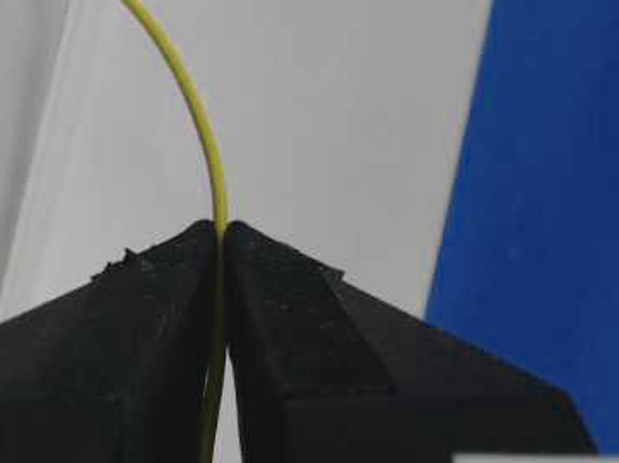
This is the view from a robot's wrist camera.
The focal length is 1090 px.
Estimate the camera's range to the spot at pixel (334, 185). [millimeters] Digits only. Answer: 237
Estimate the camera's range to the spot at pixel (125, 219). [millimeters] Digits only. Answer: 228
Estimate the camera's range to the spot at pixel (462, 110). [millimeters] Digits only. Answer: 242
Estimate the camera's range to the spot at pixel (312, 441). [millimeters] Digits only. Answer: 74
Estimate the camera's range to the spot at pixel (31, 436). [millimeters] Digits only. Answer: 71
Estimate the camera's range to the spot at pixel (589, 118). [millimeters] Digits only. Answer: 251
